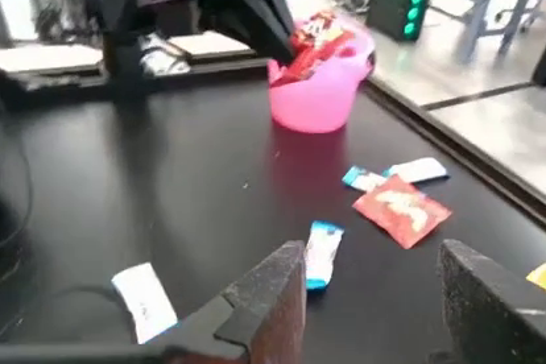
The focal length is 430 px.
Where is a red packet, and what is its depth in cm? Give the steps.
Position in the image: (394, 205)
Edges: (375, 187), (429, 231)
Span in pixels = √((429 − 375)² + (231 − 187)²) = 70 px
Physical span ≈ 8.1 cm
Distance from the camera = focal length × physical span / span in pixels = 430 × 8.1 / 70 = 49.8 cm
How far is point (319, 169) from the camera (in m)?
0.54
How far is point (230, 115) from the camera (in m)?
0.61
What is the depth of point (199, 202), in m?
0.46
